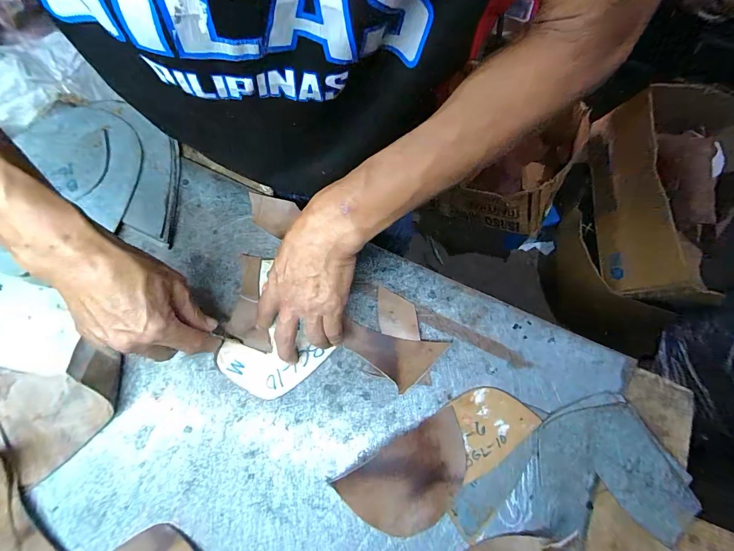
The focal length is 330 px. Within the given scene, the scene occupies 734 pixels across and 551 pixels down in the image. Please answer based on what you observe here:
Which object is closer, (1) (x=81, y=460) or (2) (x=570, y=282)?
(1) (x=81, y=460)

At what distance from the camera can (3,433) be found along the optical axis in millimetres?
330

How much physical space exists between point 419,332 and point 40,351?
409 mm

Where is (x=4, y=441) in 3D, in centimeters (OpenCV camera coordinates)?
(-35.7, 16.4, 32.8)

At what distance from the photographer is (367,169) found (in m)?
0.260

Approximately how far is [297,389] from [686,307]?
1.169 m

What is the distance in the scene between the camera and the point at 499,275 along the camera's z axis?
1.470 meters

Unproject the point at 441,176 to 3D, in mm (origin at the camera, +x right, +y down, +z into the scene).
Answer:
(58, -77, 258)

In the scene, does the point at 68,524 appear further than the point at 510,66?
Yes

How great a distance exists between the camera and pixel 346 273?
0.952ft

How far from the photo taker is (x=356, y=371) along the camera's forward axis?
0.362 m

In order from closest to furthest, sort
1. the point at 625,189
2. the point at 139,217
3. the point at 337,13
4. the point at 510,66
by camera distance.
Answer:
the point at 337,13
the point at 510,66
the point at 139,217
the point at 625,189

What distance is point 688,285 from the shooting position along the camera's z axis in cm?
98.4

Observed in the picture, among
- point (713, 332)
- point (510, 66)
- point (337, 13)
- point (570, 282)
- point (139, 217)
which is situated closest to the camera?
point (337, 13)

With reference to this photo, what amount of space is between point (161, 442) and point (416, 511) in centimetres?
26.1

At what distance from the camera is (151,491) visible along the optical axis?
32.3 centimetres

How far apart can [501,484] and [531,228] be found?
1019 mm

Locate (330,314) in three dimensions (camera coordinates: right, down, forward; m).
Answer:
(-0.033, 0.035, 0.298)

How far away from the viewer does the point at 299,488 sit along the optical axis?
329 mm

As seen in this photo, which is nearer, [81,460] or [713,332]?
[81,460]

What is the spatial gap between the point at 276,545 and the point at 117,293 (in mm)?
271

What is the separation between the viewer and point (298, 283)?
0.956ft

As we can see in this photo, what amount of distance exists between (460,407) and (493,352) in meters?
0.071
